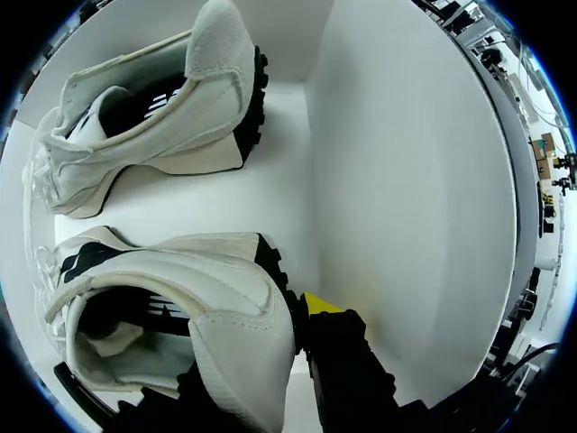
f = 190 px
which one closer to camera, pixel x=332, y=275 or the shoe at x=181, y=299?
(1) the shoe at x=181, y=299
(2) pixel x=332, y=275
(1) the shoe at x=181, y=299
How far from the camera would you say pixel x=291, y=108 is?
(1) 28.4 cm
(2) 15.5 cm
(2) 15.5 cm
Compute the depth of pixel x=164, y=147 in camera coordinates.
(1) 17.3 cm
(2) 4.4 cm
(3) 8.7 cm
(3) 8.7 cm
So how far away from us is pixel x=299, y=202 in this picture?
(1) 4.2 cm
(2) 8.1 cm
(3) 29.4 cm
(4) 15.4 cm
(4) 15.4 cm
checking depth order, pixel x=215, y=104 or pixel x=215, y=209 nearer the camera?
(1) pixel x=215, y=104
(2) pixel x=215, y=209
(1) pixel x=215, y=104
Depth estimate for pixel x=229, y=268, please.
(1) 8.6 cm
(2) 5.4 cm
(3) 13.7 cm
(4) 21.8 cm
(1) 8.6 cm
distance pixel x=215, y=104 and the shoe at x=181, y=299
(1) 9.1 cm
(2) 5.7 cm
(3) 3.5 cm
(1) 9.1 cm
